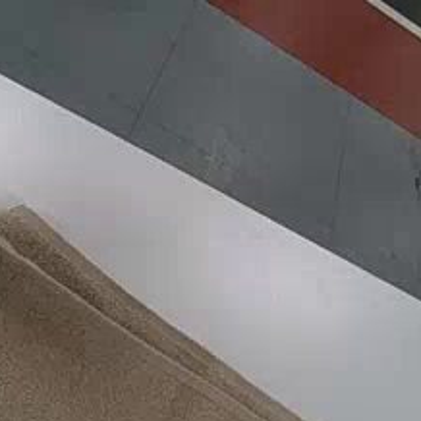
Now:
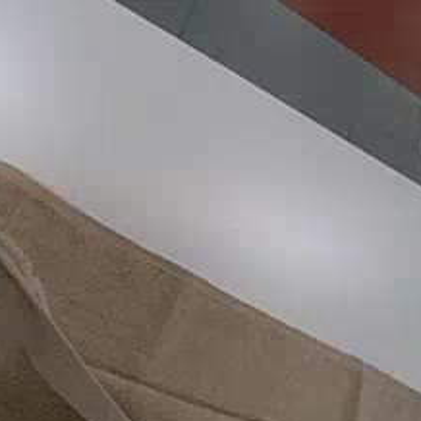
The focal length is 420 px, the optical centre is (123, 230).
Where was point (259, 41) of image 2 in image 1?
[241, 79]
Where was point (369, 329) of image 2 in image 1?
out of view
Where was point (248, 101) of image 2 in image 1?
[199, 209]
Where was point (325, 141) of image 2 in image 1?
[299, 253]
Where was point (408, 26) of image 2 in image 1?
[393, 58]
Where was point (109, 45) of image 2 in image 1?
[14, 151]
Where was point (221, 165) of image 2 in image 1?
[160, 304]
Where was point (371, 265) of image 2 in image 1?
out of view
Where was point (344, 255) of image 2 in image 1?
[325, 413]
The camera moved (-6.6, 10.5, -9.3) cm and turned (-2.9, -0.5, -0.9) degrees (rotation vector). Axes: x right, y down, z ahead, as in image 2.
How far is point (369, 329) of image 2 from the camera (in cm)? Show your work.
Match in image 1: out of view, so can't triangulate
Depth: about 40.7 cm
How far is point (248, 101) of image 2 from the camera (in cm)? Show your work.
Match in image 1: (199, 209)
Lens distortion: small
Corrected for the turn = (199, 209) rotated by (2.9, 0.5, 0.9) degrees = (204, 189)
Parallax in y = 189 - 101 = 88 px
Pixels from centre = 189 - 230 = -41 px
Depth = (focal length * move down - pixels from centre * move ahead) / parallax = (420 * 10.5 - (-41) * (-9.3)) / 88 = (4410 - 381.3) / 88 = 4028.7 / 88 = 45.8 cm
